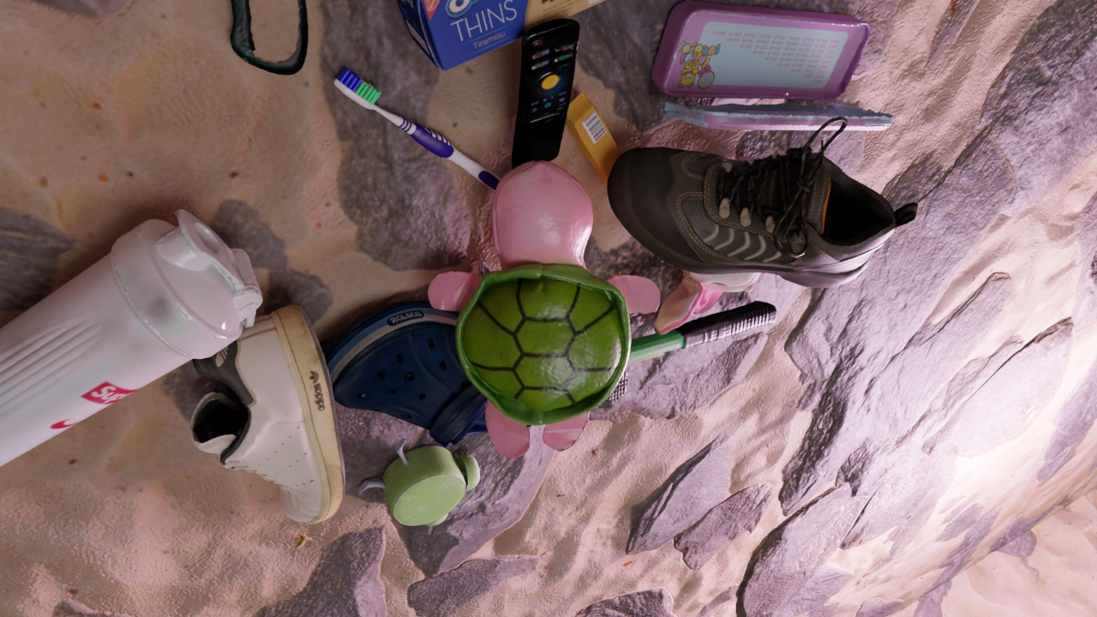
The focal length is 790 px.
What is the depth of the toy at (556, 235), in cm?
62.4
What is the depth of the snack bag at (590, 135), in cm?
64.1
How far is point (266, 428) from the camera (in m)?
0.587
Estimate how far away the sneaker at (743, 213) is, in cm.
61.1
